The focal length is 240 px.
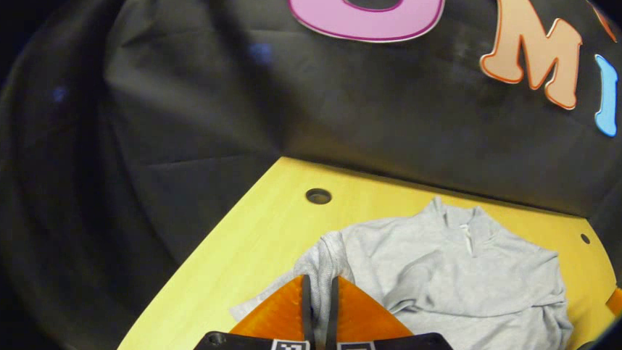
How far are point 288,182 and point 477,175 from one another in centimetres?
43.8

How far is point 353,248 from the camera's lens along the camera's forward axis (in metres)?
0.31

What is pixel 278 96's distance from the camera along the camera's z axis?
44.8 centimetres

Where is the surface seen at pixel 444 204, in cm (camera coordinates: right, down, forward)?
(26.1, 6.5, 39.9)

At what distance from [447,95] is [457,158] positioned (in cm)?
16.6

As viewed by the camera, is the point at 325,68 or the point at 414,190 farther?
the point at 414,190

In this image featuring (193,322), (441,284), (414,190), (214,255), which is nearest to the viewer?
(193,322)

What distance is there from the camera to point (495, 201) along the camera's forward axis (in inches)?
17.88

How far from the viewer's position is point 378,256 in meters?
0.30

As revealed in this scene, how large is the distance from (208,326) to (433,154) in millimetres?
522

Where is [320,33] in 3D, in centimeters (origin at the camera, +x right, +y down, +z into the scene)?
(1.2, -29.2, 34.9)

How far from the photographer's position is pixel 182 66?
1.283 ft

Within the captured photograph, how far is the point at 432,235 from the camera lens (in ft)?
1.09

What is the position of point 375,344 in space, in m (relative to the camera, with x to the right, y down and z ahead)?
(0.022, 0.070, 0.061)

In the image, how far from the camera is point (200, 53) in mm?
383

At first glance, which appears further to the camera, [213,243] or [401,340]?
[213,243]

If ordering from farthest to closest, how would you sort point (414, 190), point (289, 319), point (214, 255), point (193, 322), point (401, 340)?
point (414, 190)
point (214, 255)
point (193, 322)
point (289, 319)
point (401, 340)

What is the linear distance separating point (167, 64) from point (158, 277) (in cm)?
73.0

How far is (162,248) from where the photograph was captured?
633 millimetres

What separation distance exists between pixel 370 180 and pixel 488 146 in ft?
0.96

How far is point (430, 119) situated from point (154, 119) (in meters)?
0.60

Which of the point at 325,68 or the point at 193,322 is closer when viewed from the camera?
the point at 193,322

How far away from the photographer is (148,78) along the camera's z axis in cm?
38.2
